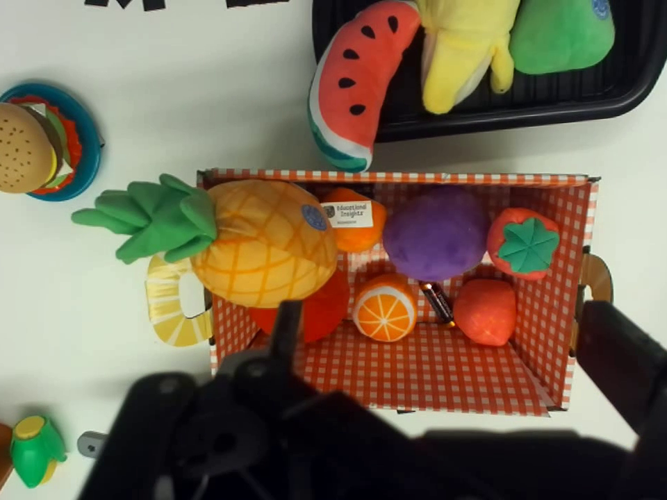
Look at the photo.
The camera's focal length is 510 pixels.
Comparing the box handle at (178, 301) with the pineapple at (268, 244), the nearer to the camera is the pineapple.
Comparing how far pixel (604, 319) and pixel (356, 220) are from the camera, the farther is pixel (356, 220).
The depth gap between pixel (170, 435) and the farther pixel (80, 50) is 33.0 cm.
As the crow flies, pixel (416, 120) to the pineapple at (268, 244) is 16.6 cm.
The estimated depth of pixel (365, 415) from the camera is 9.2 cm.
